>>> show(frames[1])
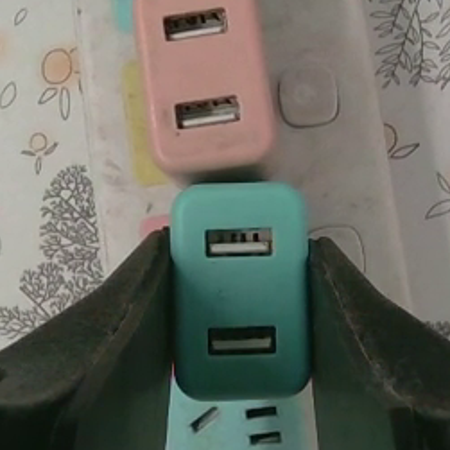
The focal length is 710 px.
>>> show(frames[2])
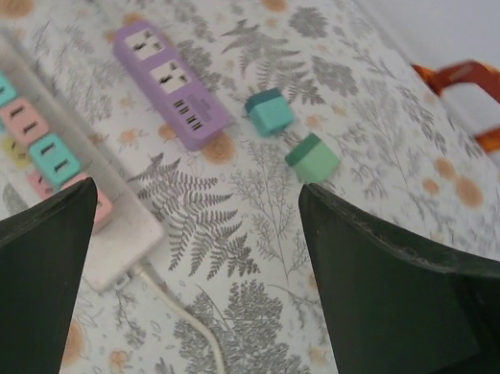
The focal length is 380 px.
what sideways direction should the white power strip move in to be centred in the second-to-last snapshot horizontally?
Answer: left
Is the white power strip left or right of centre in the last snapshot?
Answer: left
